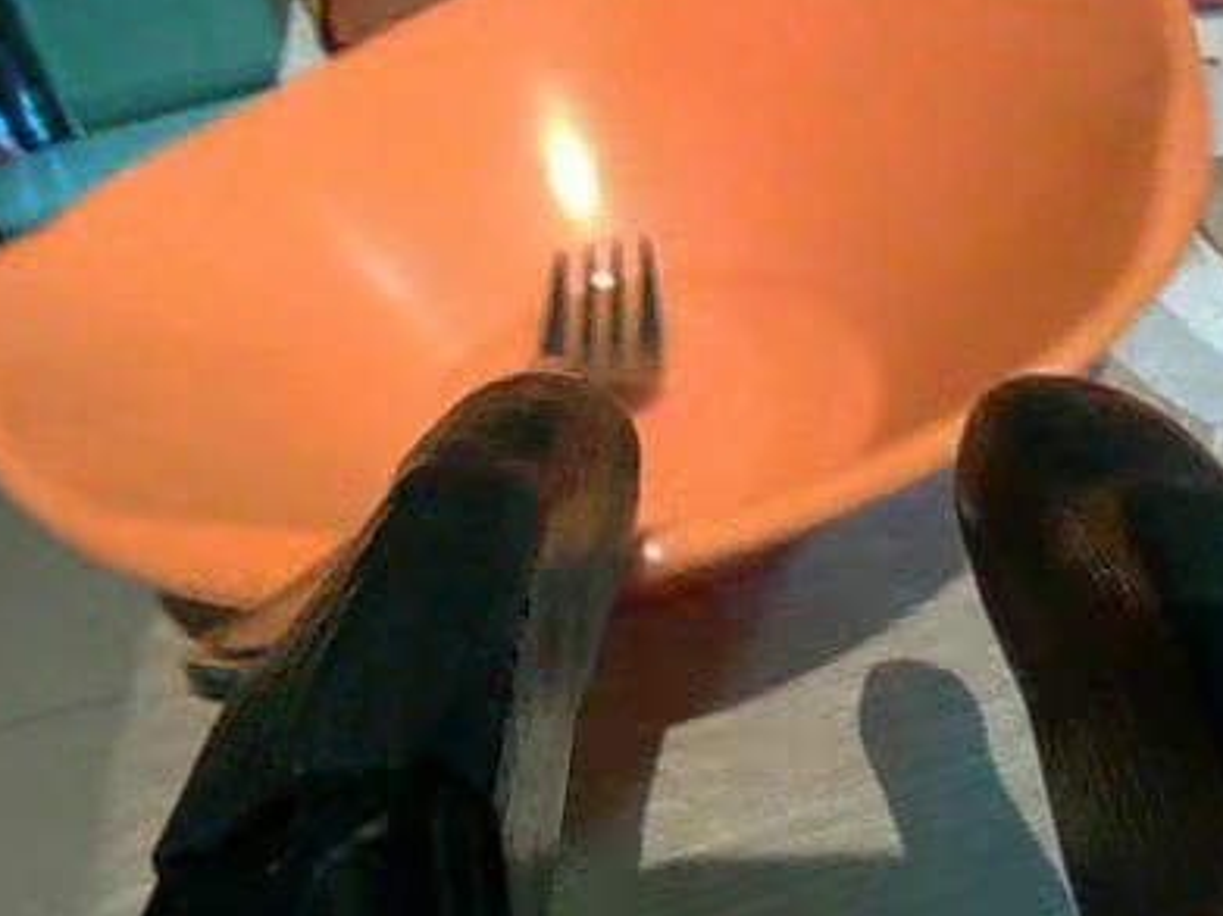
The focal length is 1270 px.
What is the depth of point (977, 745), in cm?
16.4
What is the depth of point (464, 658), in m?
0.07
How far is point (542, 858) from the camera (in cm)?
7.2
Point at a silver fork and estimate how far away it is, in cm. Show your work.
Pixel: (602, 311)
Opposite edges: (545, 322), (661, 322)
Span in the image = 661 - 545 = 116 px
Actual span ≈ 2.3 cm
Distance from the camera = focal length × actual span / span in the image = 1270 × 2.3 / 116 = 25.2 cm
